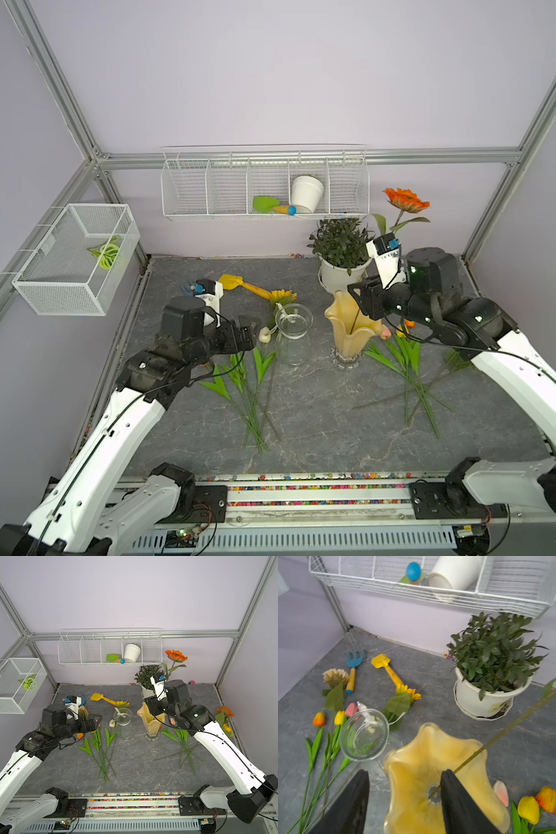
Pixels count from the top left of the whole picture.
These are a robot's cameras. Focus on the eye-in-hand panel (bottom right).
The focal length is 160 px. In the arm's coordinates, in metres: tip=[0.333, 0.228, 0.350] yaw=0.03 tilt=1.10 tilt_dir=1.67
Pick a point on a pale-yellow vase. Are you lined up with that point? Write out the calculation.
Pale-yellow vase: pixel (420, 748)
Where the gripper would land, going straight down: (422, 805)
Gap right in the image ≈ 0.008 m
Gap up in the image ≈ 0.057 m
Image right, in the arm's axes = (cos(yaw), sin(yaw)) = (cos(0.03), sin(0.03)) = (1.000, 0.030)
Image up, in the arm's axes = (-sin(yaw), cos(yaw)) = (-0.030, 1.000)
Move = gap right · image right + gap up · image up = 0.008 · (1.000, 0.030) + 0.057 · (-0.030, 1.000) = (0.006, 0.057) m
Target = tip + move = (0.333, 0.228) + (0.006, 0.057) = (0.339, 0.285) m
Length of the move = √(0.006² + 0.057²) = 0.057 m
Lined up (within 0.02 m)? 0.057 ≥ 0.02, so no
